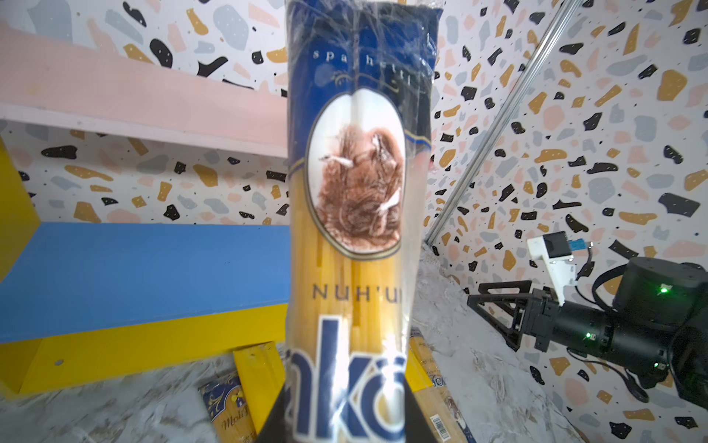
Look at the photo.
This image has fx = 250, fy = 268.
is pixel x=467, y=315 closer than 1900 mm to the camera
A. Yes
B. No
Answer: A
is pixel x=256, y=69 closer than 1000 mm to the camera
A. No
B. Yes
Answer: B
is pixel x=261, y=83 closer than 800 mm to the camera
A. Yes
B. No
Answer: A
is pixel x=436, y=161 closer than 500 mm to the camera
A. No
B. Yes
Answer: A
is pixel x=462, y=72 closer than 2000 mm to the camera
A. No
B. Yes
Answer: B
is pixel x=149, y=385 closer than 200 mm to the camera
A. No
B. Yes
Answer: A
